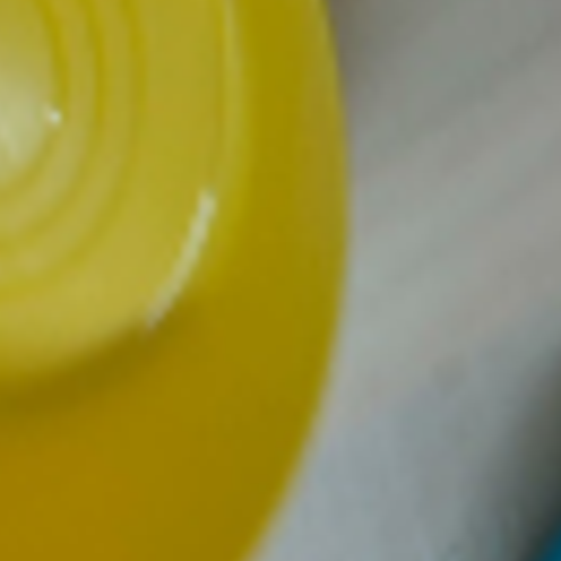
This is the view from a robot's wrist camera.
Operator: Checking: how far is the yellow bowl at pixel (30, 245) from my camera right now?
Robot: about 0.20 meters
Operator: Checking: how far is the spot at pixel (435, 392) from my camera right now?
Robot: about 0.22 meters
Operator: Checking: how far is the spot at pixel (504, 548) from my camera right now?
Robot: about 0.24 meters
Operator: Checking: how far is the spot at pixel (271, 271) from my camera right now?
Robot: about 0.18 meters
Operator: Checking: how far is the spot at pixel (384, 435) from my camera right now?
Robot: about 0.23 meters
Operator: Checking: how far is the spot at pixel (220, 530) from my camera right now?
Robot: about 0.17 meters
